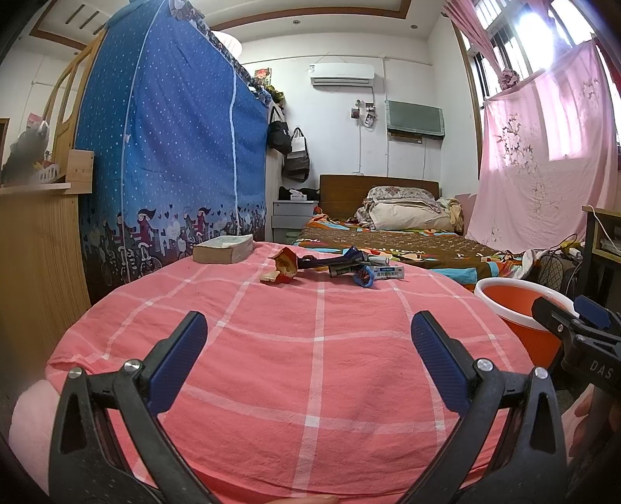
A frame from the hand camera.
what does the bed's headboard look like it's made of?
brown wood

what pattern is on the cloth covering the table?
it has pale lines crossing to form a big check pattern.

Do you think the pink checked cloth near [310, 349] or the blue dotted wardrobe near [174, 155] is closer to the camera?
the pink checked cloth

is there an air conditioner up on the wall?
yes, there is

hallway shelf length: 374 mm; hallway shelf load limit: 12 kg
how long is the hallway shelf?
the hallway shelf is 374 mm long.

